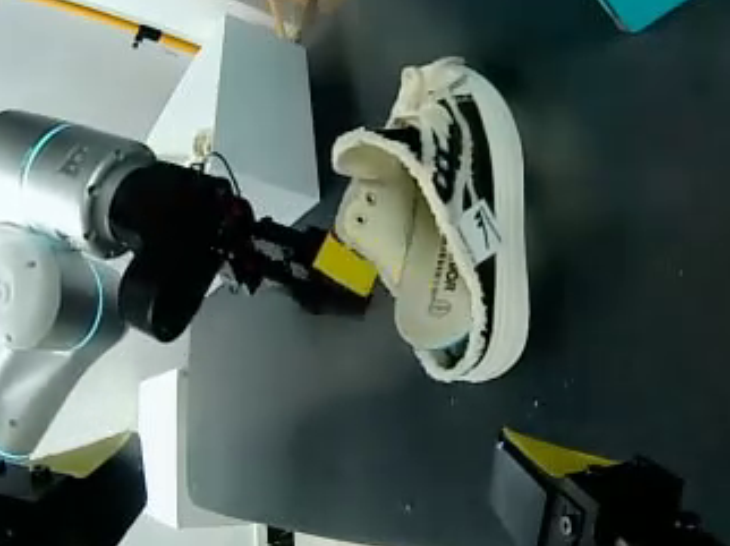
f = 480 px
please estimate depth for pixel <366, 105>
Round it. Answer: 52 centimetres
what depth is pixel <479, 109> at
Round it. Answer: 34 centimetres
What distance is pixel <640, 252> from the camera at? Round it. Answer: 26 centimetres
